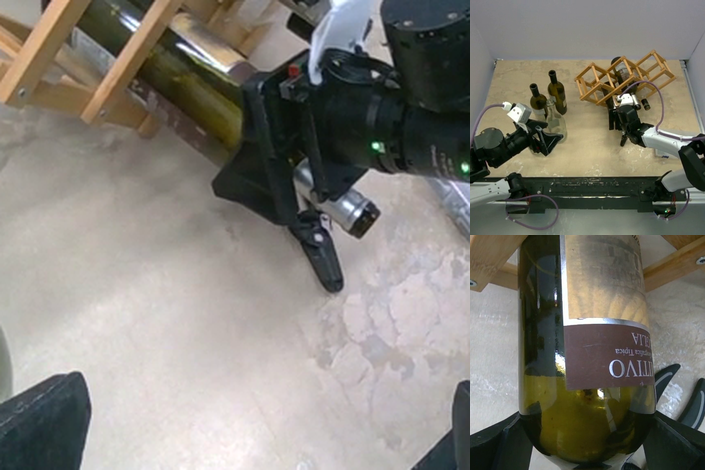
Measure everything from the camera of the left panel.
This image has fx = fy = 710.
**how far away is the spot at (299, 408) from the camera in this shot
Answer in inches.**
about 20.1 in

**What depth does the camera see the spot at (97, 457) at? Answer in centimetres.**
about 45.9 cm

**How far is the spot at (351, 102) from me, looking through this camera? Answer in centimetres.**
about 43.0 cm

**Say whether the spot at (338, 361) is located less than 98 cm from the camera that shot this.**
yes

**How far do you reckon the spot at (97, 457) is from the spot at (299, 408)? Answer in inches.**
about 5.8 in

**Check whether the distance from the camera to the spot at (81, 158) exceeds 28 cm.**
yes

